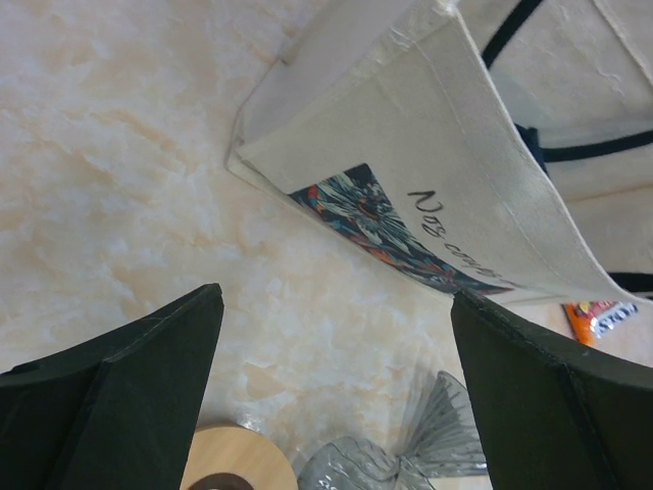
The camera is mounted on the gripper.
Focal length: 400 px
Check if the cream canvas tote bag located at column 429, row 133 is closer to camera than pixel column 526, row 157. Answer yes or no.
no
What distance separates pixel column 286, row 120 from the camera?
I'd estimate 25.8 cm.
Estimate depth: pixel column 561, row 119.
I'd say 35.0 cm.
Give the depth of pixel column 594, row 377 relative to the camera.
About 6.7 cm from the camera.
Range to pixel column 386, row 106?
Its depth is about 19.7 cm.
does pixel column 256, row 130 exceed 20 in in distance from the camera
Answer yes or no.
no
